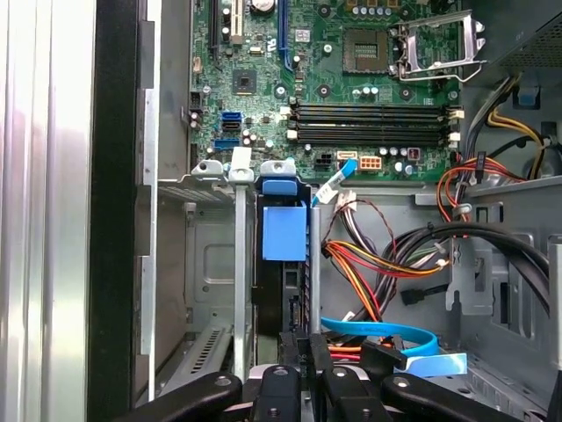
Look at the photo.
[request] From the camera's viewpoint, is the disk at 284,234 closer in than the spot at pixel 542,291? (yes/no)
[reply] yes
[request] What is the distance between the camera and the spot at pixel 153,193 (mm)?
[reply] 159mm
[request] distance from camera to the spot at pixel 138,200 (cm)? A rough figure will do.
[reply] 16cm
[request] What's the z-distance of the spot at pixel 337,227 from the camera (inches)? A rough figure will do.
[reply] 13in
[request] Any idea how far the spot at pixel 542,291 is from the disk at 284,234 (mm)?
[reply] 158mm
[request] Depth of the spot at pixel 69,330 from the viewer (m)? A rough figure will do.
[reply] 0.32m
